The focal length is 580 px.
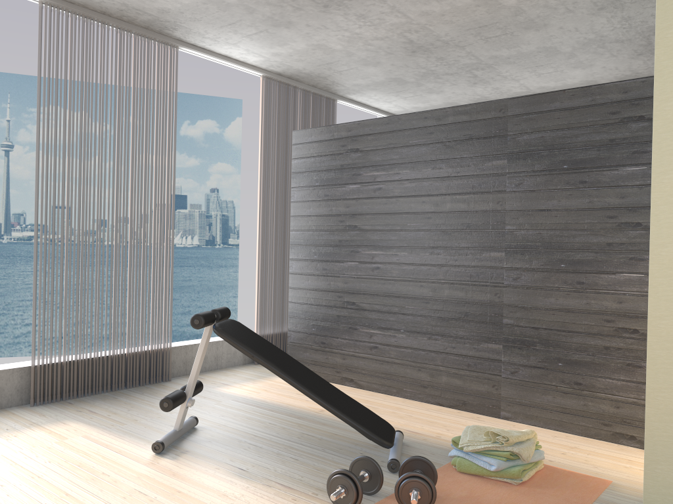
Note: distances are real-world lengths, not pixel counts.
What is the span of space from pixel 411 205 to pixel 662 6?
2.14 m

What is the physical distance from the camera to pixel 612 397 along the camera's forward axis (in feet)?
11.3

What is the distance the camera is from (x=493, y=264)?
3928mm

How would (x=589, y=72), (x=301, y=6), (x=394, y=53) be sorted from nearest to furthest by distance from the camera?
(x=301, y=6)
(x=394, y=53)
(x=589, y=72)

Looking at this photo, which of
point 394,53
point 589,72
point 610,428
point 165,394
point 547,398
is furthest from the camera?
point 589,72

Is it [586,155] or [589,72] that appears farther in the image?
[589,72]

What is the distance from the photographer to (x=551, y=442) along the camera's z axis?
3.43 m

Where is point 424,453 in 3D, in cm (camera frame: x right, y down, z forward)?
(48, 111, 319)

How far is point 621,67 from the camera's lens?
201 inches

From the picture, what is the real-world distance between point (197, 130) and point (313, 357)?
3052 cm

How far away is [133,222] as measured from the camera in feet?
14.8

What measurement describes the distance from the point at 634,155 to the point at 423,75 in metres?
2.55

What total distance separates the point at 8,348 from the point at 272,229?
29987 mm

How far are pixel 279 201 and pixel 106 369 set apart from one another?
2250 millimetres

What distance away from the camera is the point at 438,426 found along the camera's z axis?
3.70 m

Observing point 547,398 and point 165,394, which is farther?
point 165,394

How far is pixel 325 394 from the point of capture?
3.11 metres

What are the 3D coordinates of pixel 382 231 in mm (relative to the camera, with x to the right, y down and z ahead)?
(359, -160, 4510)

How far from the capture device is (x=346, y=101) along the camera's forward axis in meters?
6.38

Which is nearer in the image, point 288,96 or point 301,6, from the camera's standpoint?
point 301,6

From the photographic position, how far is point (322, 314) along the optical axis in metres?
4.89

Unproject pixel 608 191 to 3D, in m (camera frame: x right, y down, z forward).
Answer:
(1.62, -0.36, 3.48)

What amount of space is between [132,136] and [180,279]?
97.6 ft
